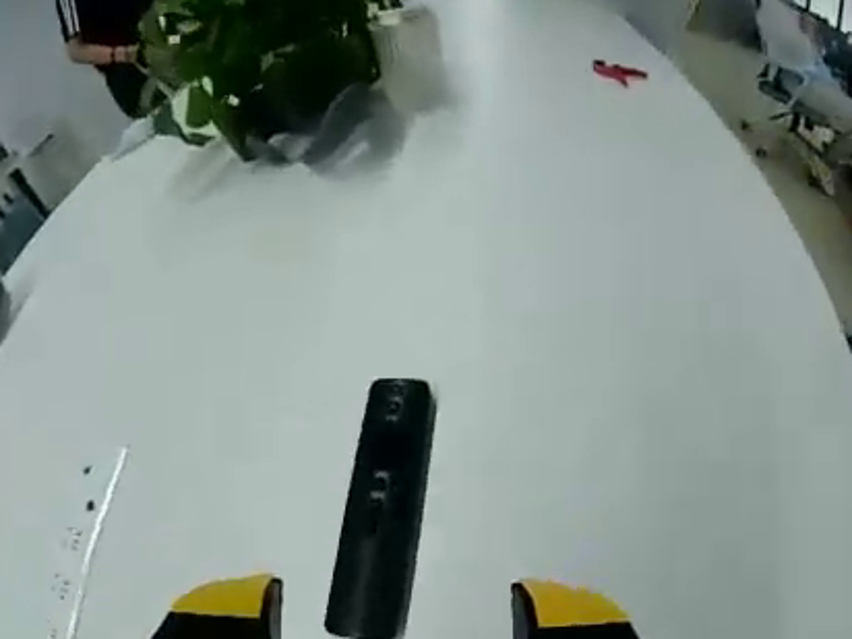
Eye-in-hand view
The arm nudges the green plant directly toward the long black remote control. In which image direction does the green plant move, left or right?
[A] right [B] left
A

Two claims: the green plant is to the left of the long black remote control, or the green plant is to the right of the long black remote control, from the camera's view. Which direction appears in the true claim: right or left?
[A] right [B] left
B

